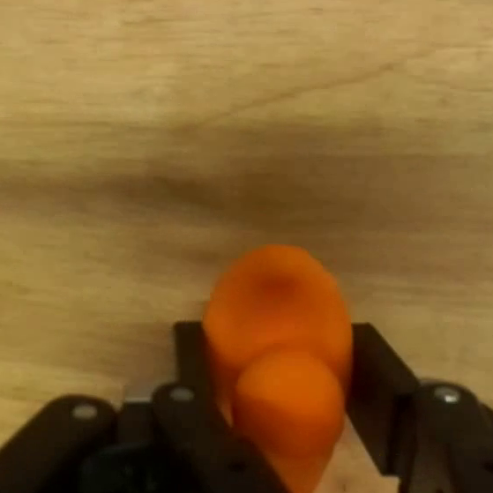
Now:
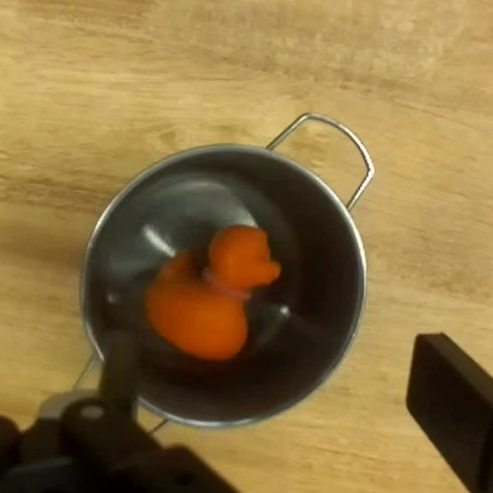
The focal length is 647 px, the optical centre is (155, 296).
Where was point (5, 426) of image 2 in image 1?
on the gripper
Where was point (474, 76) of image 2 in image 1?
out of view
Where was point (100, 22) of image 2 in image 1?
out of view
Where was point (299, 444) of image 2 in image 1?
out of view
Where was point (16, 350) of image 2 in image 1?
out of view
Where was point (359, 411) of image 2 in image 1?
out of view
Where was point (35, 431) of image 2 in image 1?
on the gripper
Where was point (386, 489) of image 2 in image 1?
out of view
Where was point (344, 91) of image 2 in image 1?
out of view
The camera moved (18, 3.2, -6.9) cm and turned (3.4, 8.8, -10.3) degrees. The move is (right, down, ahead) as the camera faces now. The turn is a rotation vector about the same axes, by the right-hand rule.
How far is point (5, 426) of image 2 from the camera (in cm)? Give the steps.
Match in image 1: it moves with the camera, so can't triangulate
Depth by eye ≈ 11.4 cm
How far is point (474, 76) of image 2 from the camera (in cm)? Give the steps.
Match in image 1: out of view, so can't triangulate
Depth by eye ≈ 27.0 cm
